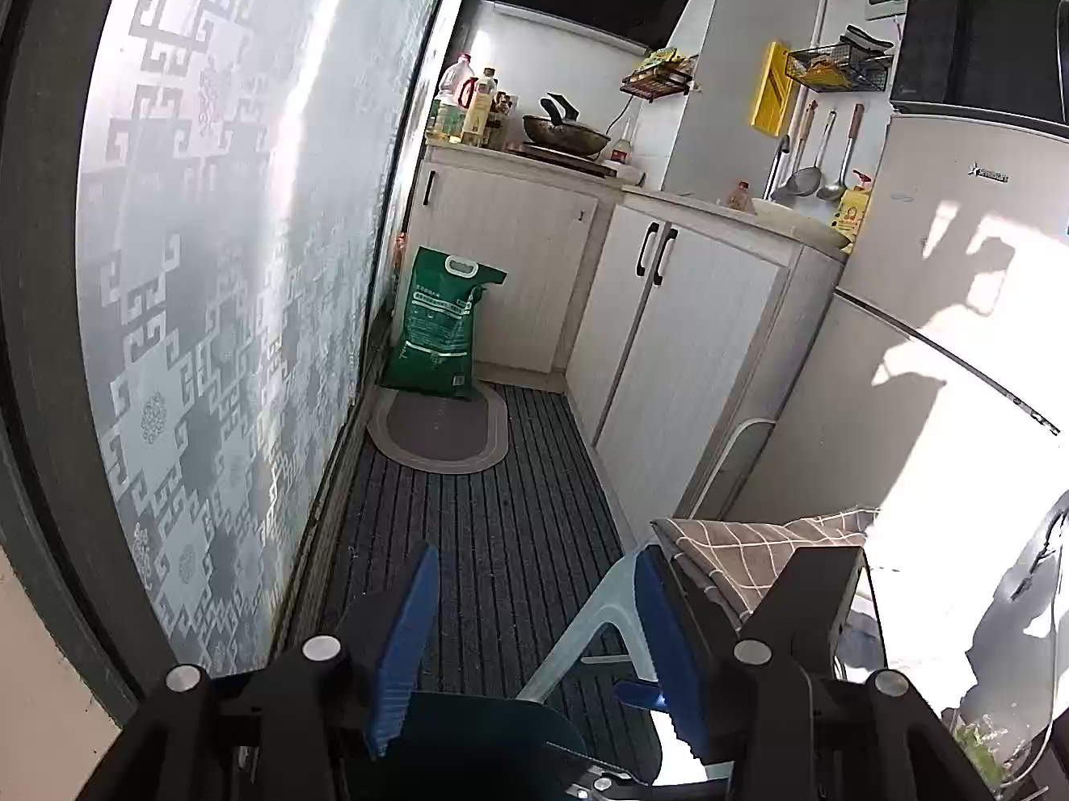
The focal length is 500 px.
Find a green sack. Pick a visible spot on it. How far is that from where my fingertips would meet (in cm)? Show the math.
Where the fingertips would meet: at (536, 556), depth ≈ 13.1 cm
Green sack: at (431, 362), depth ≈ 140.7 cm
Ahead = object depth - fingertip depth = 140.7 - 13.1 = 127.6 cm
Right of the fingertips ≈ -30.7 cm
Down from the fingertips ≈ -22.4 cm
Distance = sqrt(ahead^2 + right^2 + down^2) = sqrt(127.6^2 + (-30.7)^2 + (-22.4)^2) = 133.1 cm
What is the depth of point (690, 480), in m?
0.815
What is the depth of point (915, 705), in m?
0.055
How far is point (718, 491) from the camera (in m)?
0.799
